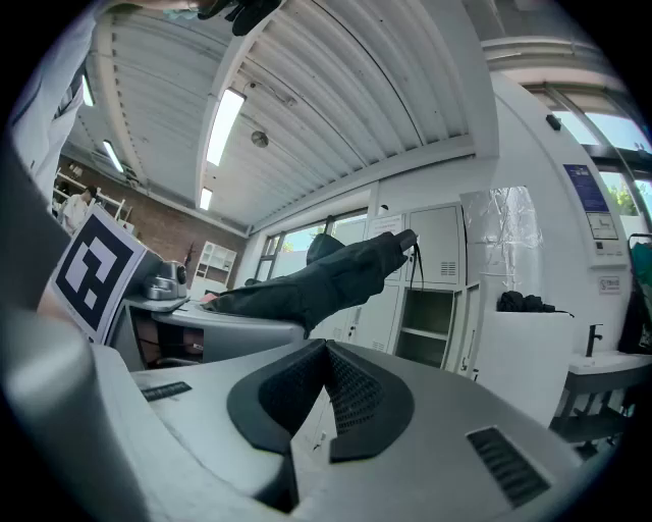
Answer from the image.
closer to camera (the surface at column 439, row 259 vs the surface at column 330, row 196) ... surface at column 439, row 259
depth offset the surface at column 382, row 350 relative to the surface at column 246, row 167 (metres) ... -1.51
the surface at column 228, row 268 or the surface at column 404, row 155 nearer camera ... surface at column 404, row 155
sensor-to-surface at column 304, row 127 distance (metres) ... 1.42
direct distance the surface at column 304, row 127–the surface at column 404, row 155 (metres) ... 1.17
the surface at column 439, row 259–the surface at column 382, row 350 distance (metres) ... 0.53
